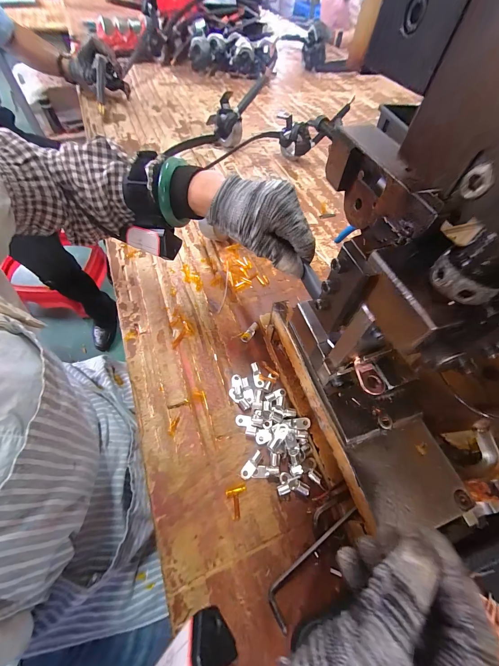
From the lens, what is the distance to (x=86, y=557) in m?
0.30

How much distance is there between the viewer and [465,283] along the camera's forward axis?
117 mm

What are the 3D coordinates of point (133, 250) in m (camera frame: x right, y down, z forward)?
(-0.198, -0.140, 0.449)

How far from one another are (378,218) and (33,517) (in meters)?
0.31

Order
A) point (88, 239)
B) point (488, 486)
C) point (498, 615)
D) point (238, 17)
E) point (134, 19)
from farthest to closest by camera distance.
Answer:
1. point (238, 17)
2. point (134, 19)
3. point (88, 239)
4. point (498, 615)
5. point (488, 486)

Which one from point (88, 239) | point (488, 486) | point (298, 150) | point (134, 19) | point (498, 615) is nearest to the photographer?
point (488, 486)

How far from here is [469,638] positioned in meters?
0.12

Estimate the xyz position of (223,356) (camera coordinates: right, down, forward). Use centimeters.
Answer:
(-3.5, 3.2, 36.0)

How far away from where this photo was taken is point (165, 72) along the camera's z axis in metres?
0.94

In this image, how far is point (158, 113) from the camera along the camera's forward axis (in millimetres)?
747

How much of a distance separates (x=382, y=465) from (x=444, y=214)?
192 millimetres

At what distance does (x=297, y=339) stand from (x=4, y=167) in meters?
0.32

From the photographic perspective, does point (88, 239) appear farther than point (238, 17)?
No

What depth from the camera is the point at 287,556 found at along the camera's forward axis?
0.25 meters

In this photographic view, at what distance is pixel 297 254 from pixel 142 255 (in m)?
0.30

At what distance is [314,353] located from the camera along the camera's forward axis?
24.7cm

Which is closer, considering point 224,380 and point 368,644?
point 368,644

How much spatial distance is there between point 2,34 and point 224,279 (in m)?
1.06

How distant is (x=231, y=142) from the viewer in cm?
67.2

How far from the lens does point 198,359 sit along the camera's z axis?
14.04 inches

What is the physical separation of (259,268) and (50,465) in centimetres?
38.0

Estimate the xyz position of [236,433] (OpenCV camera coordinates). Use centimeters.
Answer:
(-1.6, 11.8, 30.8)

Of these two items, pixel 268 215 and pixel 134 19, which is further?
pixel 134 19
